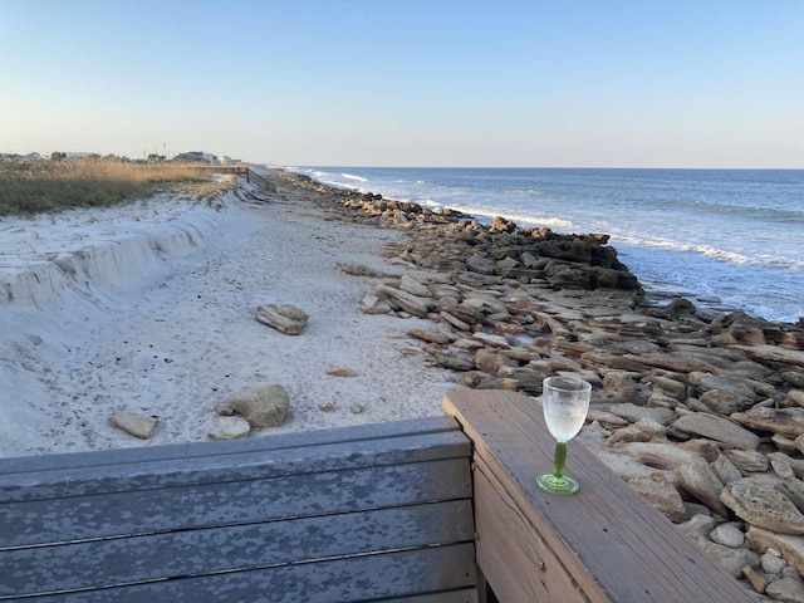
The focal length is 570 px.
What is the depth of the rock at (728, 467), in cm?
421.9
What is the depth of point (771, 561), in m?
3.164
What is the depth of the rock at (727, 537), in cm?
340.0
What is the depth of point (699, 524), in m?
3.502
